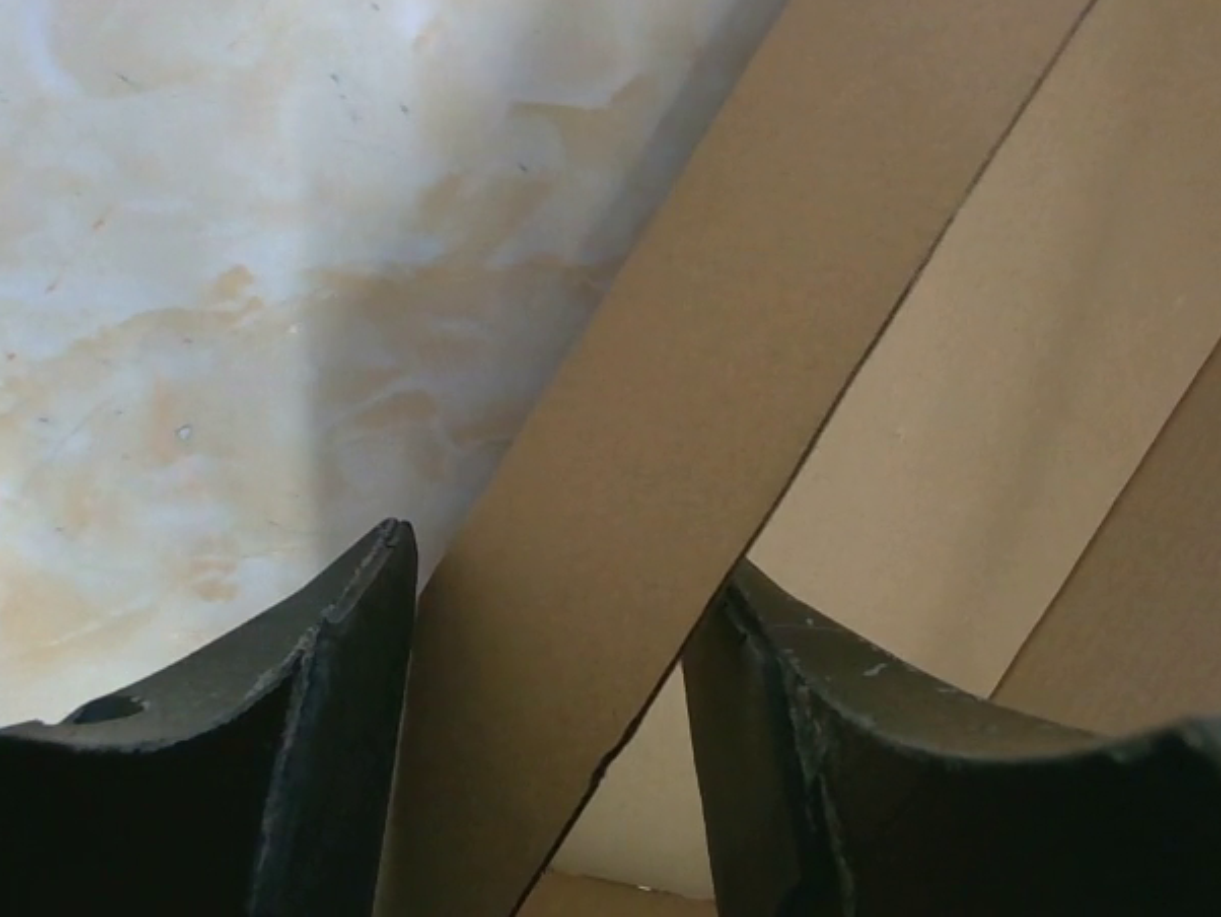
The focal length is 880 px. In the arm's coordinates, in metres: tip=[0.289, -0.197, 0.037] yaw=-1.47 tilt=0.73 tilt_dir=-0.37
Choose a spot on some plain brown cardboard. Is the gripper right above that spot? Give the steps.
Plain brown cardboard: at (913, 43)
Spot straight below the gripper: (543, 543)
Gap right in the image ≈ 0.033 m
Gap up in the image ≈ 0.075 m
Image right, in the arm's axes = (cos(yaw), sin(yaw)) = (cos(-1.47), sin(-1.47)) = (0.101, -0.995)
Image up, in the arm's axes = (-sin(yaw), cos(yaw)) = (0.995, 0.101)
Move = gap right · image right + gap up · image up = 0.033 · (0.101, -0.995) + 0.075 · (0.995, 0.101) = (0.078, -0.025) m
Target = tip + move = (0.289, -0.197) + (0.078, -0.025) = (0.367, -0.222) m
Distance to move = √(0.078² + (-0.025)²) = 0.082 m
Lined up (within 0.02 m)? 0.082 ≥ 0.02, so no
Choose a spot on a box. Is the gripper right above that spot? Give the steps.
Box: at (925, 337)
Spot straight below the gripper: (543, 543)
Gap right in the image ≈ 0.098 m
Gap up in the image ≈ 0.029 m
Image right, in the arm's axes = (cos(yaw), sin(yaw)) = (cos(-1.47), sin(-1.47)) = (0.101, -0.995)
Image up, in the arm's axes = (-sin(yaw), cos(yaw)) = (0.995, 0.101)
Move = gap right · image right + gap up · image up = 0.098 · (0.101, -0.995) + 0.029 · (0.995, 0.101) = (0.039, -0.095) m
Target = tip + move = (0.289, -0.197) + (0.039, -0.095) = (0.328, -0.292) m
Distance to move = √(0.039² + (-0.095)²) = 0.103 m
Lined up (within 0.02 m)? 0.103 ≥ 0.02, so no
